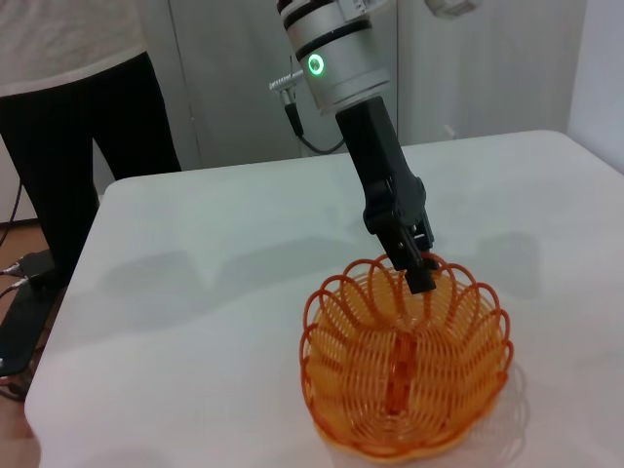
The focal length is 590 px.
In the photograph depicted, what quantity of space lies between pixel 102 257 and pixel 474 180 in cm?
42.7

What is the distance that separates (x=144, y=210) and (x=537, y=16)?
63.6 centimetres

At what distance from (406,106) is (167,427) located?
4.638ft

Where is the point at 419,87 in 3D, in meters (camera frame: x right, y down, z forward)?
(0.260, -0.383, 1.527)

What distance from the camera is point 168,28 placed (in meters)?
1.587

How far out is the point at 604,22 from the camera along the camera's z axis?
2.322ft

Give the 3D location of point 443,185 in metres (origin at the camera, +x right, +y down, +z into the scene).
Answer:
(0.148, -0.059, 0.702)

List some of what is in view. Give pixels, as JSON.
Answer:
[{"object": "person", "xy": [67, 97]}]

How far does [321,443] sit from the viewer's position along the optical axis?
1.290ft

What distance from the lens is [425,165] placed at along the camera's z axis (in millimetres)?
752

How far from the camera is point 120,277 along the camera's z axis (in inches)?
22.37

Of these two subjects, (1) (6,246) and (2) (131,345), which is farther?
(1) (6,246)

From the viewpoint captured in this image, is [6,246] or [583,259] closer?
[583,259]

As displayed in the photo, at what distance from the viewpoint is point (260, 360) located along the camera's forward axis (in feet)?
1.516

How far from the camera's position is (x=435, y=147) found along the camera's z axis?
799mm

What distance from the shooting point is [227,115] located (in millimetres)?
1722

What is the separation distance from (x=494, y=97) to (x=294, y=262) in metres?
0.676

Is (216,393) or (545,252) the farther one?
(545,252)
